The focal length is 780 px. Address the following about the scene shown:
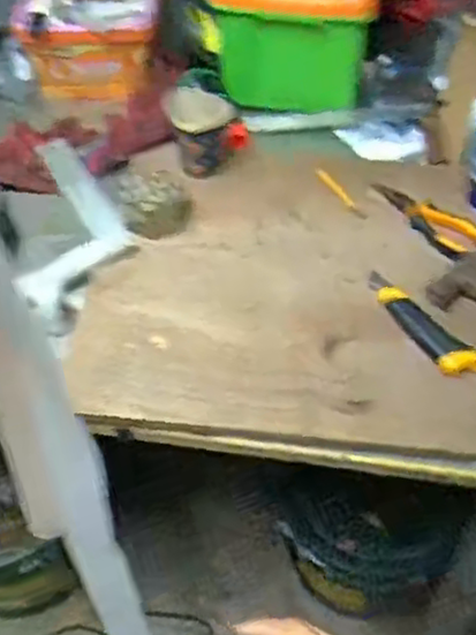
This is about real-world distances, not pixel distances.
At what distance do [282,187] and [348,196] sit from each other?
0.295 ft

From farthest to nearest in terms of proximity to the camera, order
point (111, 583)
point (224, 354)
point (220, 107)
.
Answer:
point (111, 583), point (220, 107), point (224, 354)

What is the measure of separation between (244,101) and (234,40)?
0.268ft

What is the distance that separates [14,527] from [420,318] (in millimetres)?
901

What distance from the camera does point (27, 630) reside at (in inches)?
54.30

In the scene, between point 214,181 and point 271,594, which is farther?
point 271,594

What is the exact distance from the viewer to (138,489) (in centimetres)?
144.5

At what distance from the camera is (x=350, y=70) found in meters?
1.023

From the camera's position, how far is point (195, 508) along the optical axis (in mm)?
1434

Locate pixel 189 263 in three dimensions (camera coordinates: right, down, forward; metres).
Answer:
(-0.057, -0.064, 0.927)

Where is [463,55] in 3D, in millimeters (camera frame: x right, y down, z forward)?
(317, -368, 1072)

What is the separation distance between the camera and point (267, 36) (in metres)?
0.989

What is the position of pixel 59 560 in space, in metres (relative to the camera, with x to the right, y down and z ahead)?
(-0.312, 0.425, 1.412)

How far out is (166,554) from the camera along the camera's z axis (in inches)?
56.72

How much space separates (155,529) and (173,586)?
0.339ft

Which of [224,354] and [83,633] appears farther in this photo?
[83,633]

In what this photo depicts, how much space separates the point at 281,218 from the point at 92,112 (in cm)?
34.2

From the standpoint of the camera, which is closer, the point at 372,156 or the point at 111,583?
the point at 372,156

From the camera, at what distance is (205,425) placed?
2.569ft

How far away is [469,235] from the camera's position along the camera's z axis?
889mm

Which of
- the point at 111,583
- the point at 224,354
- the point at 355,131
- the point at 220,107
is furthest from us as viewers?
the point at 111,583

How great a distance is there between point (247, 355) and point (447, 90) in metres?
0.524

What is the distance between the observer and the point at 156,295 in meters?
0.898
